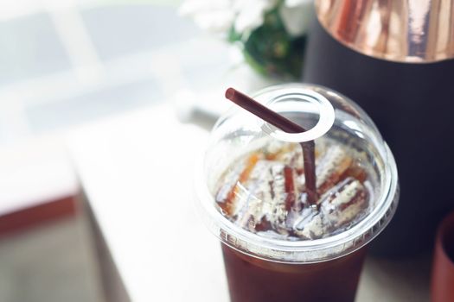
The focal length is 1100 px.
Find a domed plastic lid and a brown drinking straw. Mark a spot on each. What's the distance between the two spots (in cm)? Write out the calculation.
Domed plastic lid: pixel (281, 179), depth ≈ 55.8 cm
Brown drinking straw: pixel (284, 128), depth ≈ 53.1 cm
Difference across the image ≈ 2.5 cm
Depth difference = 55.8 - 53.1 = 2.7 cm
Distance = √(difference across the image² + depth difference²) = √(2.5² + 2.7²) = 3.7 cm
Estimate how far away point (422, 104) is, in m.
0.558
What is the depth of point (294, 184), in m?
0.555
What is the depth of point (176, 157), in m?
0.718
